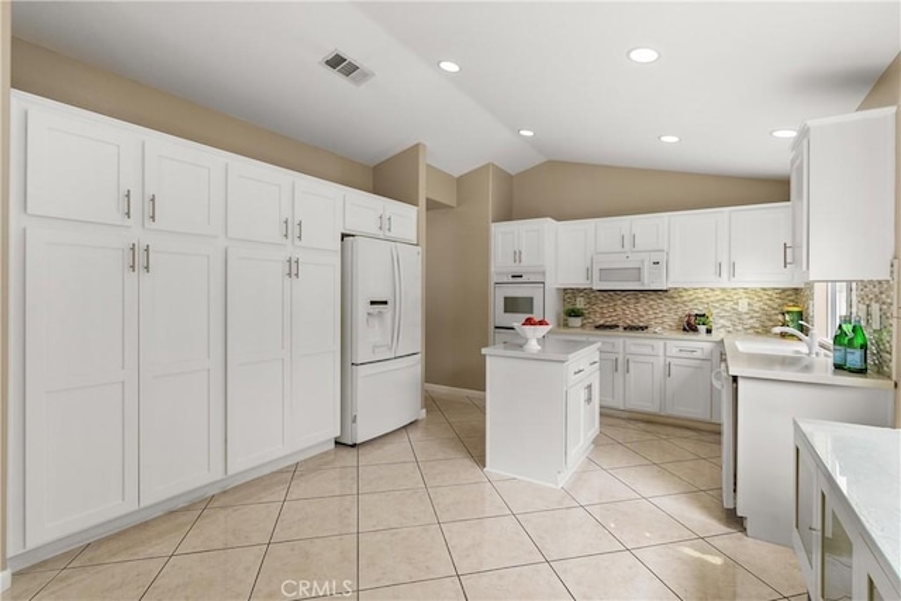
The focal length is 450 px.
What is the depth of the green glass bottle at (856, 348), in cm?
230.7
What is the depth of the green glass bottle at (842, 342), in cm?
241.2
